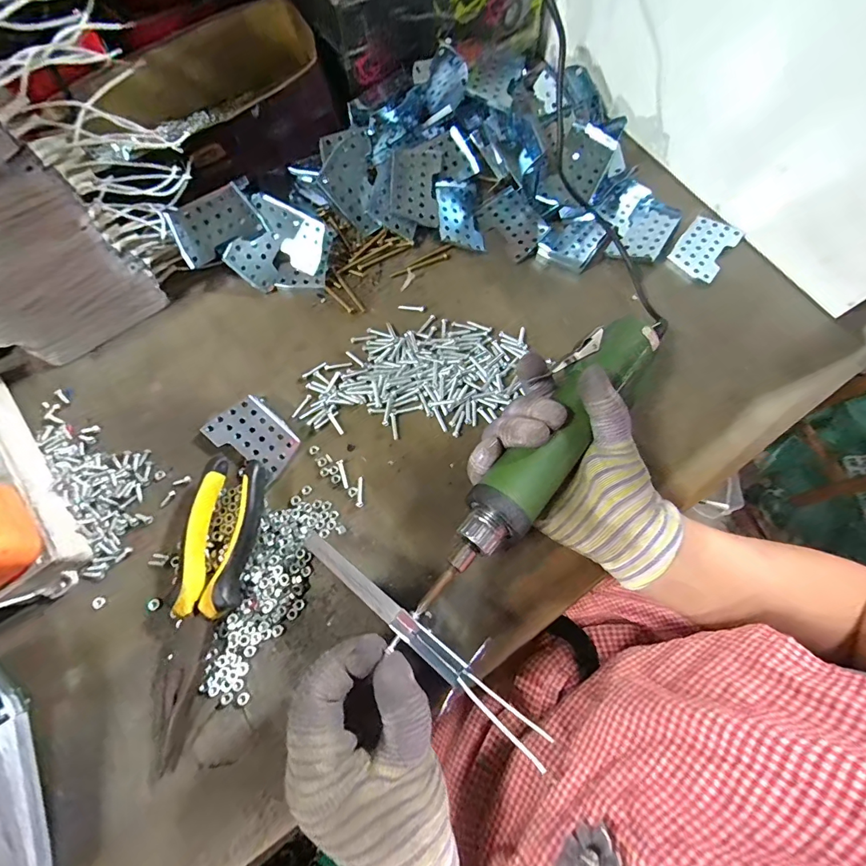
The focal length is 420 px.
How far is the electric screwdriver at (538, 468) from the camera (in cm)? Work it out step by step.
Opposite edges: (620, 320), (417, 617)
True size across the line of sight ≈ 22.7 cm
Size in pixels = √((620 − 417)² + (617 − 320)²) = 360 px
Distance = focal length × true size / size in pixels = 420 × 22.7 / 360 = 26.5 cm
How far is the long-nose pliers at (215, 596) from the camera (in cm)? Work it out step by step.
Opposite edges: (236, 470), (160, 777)
True size across the line of sight ≈ 21.1 cm
Size in pixels = √((236 − 160)² + (777 − 470)²) = 316 px
Distance = focal length × true size / size in pixels = 420 × 21.1 / 316 = 28.0 cm
